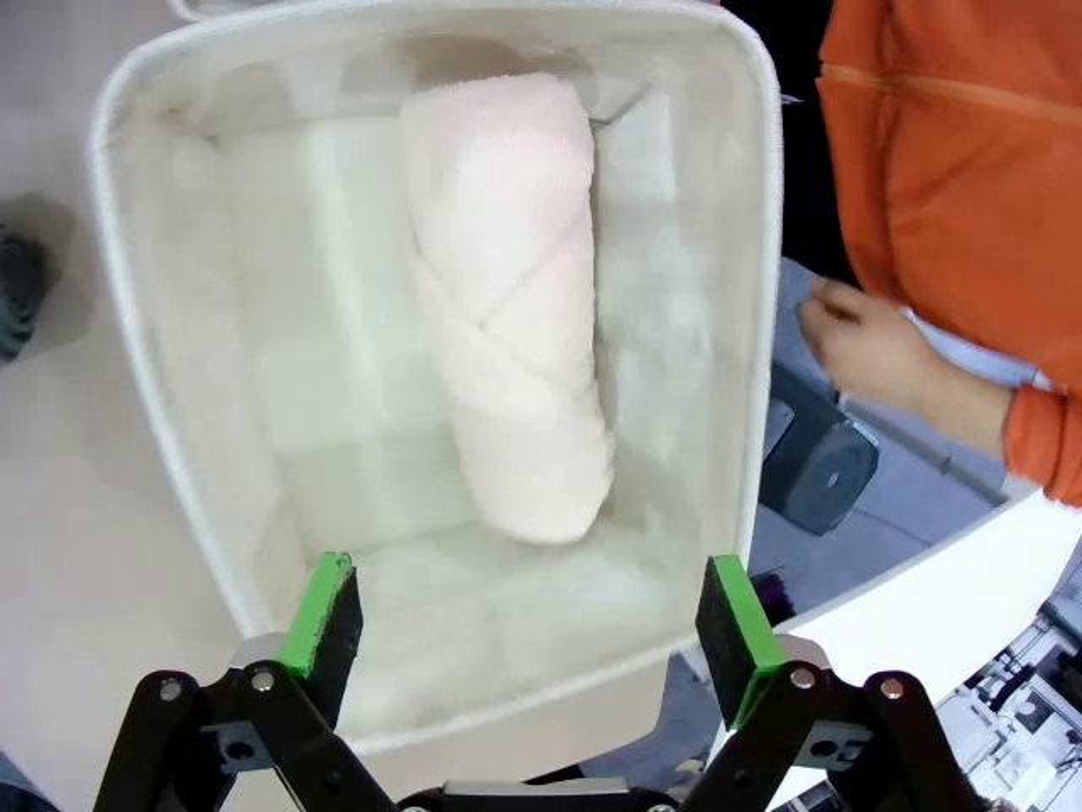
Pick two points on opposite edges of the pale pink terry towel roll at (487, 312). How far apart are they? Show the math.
True span ≈ 7.0 cm
Edges: (427, 318), (593, 304)
Span in the image = √((593 - 427)² + (318 - 304)²) = 167 px
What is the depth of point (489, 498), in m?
0.289
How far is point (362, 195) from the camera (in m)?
0.258
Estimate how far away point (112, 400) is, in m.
0.251
